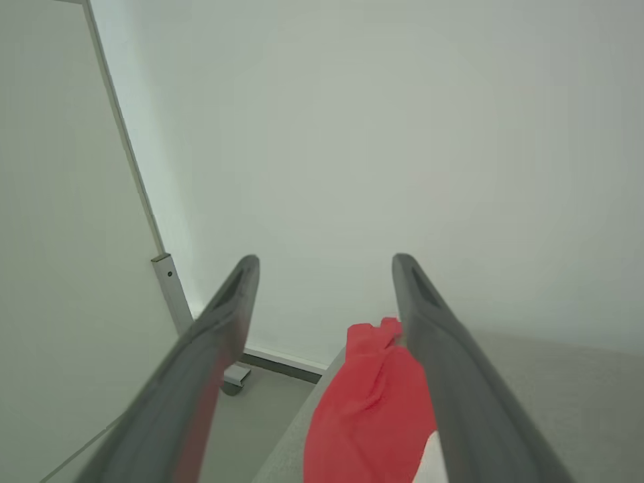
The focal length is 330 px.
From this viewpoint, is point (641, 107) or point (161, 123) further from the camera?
point (161, 123)

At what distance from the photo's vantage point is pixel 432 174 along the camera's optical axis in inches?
21.00

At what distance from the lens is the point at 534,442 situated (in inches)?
2.16

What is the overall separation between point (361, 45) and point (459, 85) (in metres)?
0.17

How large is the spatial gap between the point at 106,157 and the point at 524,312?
83.4 centimetres

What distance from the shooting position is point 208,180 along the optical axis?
2.476 feet

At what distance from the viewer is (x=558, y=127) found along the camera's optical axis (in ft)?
1.45

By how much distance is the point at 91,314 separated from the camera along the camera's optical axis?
2.178 ft

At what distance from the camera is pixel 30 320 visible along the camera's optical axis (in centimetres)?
57.2

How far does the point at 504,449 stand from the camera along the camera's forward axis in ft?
0.18

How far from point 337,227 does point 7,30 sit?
638 millimetres

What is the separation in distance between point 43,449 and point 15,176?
0.53 meters

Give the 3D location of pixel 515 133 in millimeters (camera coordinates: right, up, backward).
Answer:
(274, 153, -467)

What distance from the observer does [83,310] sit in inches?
25.61

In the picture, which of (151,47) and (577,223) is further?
(151,47)

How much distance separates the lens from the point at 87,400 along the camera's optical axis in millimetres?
672

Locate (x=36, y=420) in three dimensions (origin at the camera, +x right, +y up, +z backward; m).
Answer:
(-0.548, -0.343, -0.590)

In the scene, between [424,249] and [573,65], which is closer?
[573,65]

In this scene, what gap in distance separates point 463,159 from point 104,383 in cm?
84.7

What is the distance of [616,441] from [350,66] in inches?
22.71

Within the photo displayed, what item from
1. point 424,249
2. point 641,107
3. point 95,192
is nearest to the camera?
point 641,107

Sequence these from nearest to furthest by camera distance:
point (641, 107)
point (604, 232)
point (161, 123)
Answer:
1. point (641, 107)
2. point (604, 232)
3. point (161, 123)

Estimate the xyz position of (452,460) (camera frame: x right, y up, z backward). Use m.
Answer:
(0.027, -0.045, -0.064)
